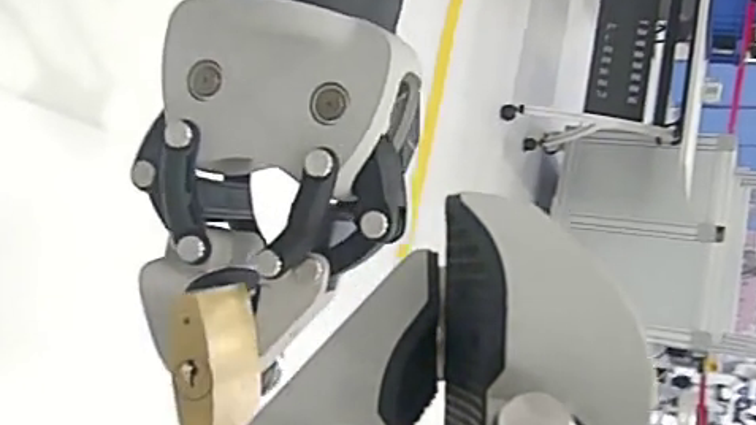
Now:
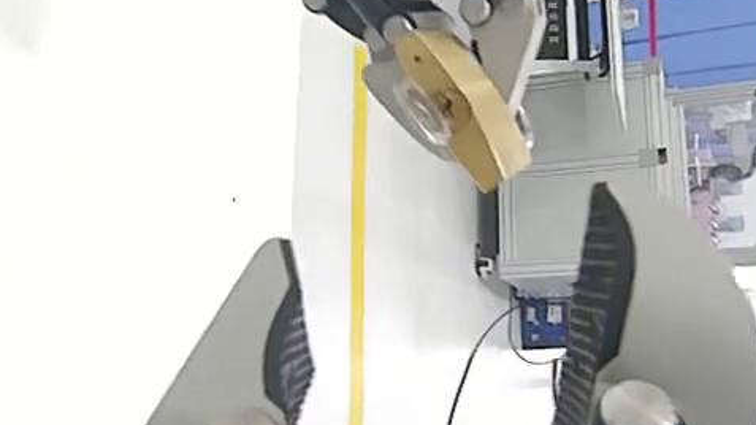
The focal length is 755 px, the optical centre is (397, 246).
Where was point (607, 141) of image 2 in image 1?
[667, 209]
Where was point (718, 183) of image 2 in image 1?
out of view
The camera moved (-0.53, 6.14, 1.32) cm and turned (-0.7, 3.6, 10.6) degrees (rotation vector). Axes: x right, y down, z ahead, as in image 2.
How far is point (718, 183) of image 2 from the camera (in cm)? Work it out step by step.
Same point in image 1: out of view, so can't triangulate
Depth: about 326.0 cm
